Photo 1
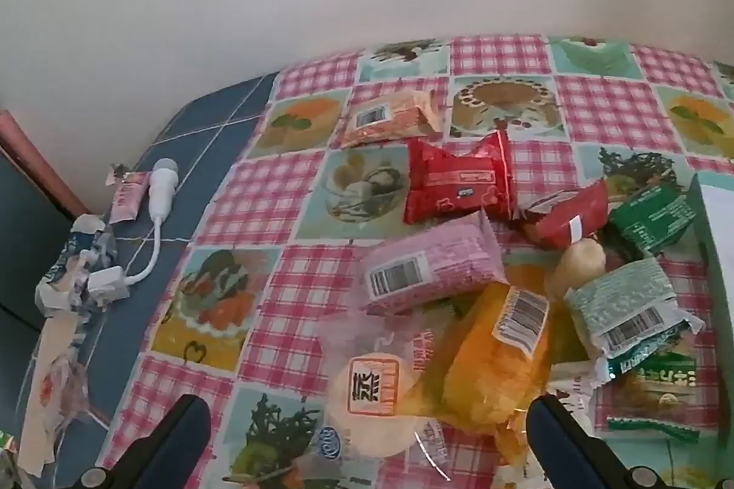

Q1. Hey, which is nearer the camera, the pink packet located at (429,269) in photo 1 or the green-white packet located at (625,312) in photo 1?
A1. the green-white packet

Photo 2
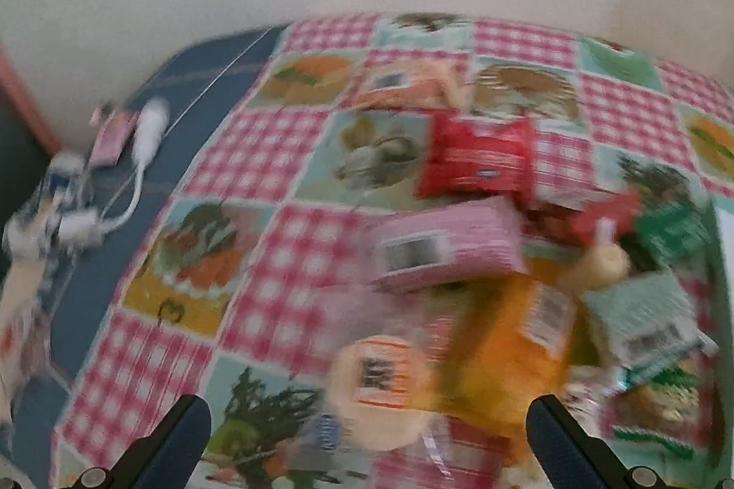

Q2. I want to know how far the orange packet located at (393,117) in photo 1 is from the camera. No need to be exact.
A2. 0.32 metres

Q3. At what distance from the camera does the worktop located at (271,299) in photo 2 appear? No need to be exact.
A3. 0.25 metres

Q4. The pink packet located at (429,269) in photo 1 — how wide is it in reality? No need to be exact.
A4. 0.04 metres

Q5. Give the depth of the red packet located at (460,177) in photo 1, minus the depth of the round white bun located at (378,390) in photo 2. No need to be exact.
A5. 0.09 metres

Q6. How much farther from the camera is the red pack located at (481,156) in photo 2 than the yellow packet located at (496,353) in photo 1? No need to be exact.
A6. 0.07 metres

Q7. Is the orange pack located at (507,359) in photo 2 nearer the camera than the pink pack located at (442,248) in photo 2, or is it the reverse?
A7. the orange pack

